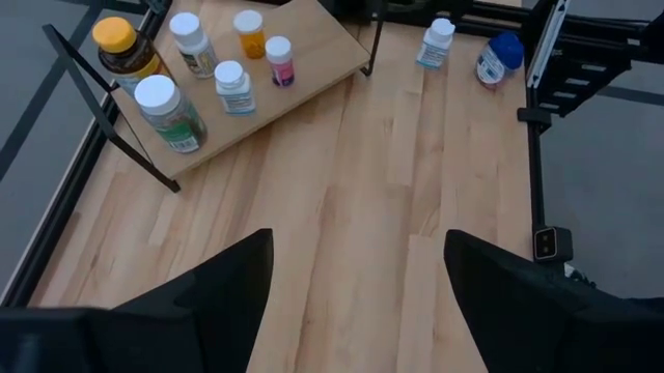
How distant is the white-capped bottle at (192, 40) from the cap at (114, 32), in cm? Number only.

10.1

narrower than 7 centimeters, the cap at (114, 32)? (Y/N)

Y

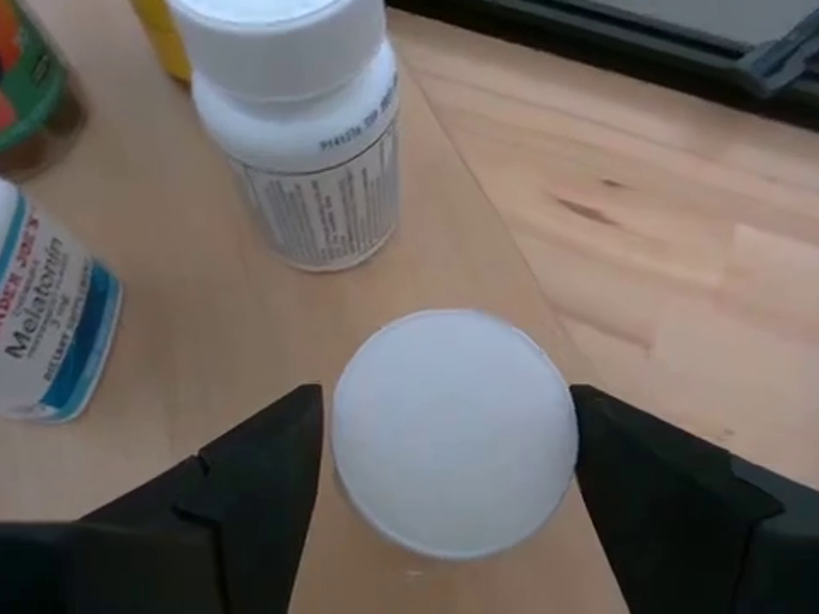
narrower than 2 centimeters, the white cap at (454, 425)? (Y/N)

N

